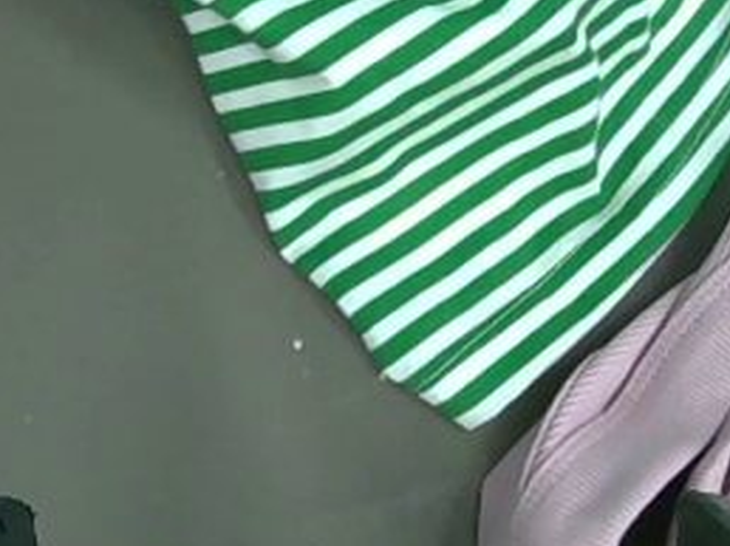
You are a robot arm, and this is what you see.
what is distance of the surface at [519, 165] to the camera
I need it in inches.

10.7

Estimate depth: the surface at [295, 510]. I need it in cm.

24.4

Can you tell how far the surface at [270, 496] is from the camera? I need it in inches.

9.6

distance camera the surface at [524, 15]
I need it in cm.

25.0

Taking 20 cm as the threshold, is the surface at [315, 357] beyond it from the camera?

yes

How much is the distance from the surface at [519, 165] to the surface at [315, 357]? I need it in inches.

2.7

